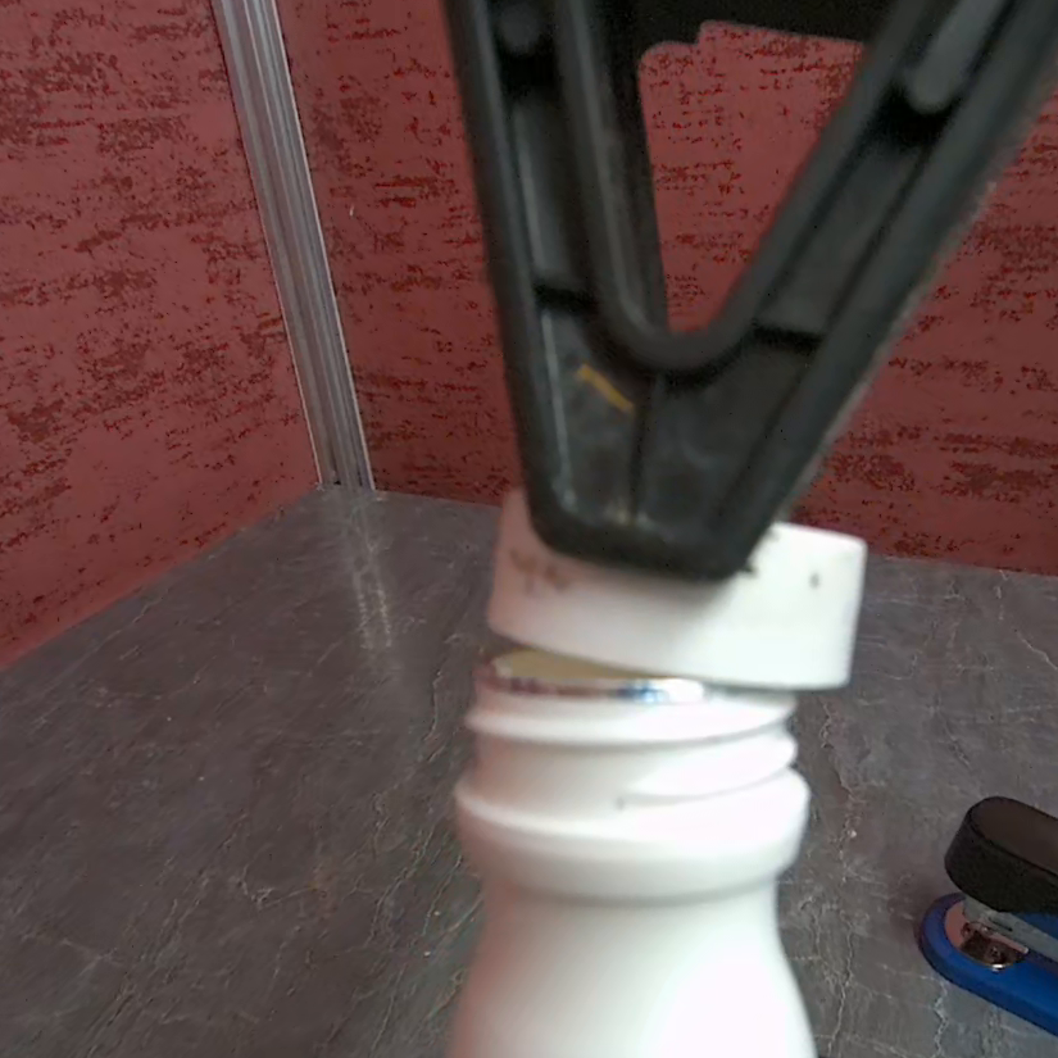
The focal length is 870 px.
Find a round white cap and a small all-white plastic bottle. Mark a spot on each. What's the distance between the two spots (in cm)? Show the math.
Round white cap: at (682, 626), depth ≈ 6.2 cm
Small all-white plastic bottle: at (630, 1056), depth ≈ 6.4 cm
Difference in the image plane ≈ 3.0 cm
Depth difference = 6.4 - 6.2 = 0.2 cm
Total distance = √(difference in the image plane² + depth difference²) = √(3.0² + 0.2²) = 3.0 cm
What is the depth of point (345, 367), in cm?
75.8
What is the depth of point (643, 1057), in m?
0.06
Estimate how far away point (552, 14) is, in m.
0.06
